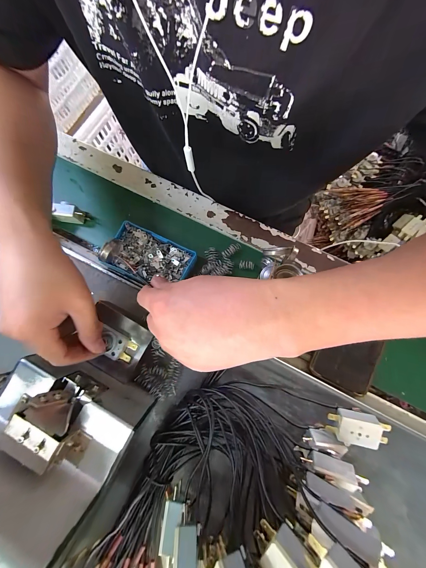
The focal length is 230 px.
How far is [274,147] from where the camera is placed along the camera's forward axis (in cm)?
24.0

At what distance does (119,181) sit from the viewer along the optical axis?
0.352 m

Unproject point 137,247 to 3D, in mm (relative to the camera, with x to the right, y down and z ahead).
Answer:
(-107, -52, 320)

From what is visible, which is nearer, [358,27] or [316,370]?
[358,27]

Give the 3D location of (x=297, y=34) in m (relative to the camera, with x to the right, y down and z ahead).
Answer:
(0.056, -0.165, 0.149)

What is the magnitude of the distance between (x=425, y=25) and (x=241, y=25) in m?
0.106

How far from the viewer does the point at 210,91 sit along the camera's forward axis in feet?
0.687

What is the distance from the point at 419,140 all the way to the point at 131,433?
1.110ft

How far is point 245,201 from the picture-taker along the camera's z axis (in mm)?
330

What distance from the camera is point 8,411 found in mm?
201

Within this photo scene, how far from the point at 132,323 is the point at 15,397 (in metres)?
0.118

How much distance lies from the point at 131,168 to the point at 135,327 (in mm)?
250

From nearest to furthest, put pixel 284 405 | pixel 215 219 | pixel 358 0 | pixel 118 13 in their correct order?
pixel 358 0 → pixel 118 13 → pixel 284 405 → pixel 215 219

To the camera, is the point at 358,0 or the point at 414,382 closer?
the point at 358,0

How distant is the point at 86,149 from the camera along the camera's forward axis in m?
0.359

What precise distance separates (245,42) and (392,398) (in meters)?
0.419

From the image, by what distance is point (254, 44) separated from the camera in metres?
0.160

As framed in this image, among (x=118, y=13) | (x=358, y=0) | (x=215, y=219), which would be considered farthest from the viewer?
(x=215, y=219)

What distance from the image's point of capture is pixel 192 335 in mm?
161

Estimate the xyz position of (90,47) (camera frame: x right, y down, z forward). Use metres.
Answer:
(-0.116, -0.224, 0.213)

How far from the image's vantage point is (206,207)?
0.340 metres

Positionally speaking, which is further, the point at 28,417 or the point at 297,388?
the point at 297,388
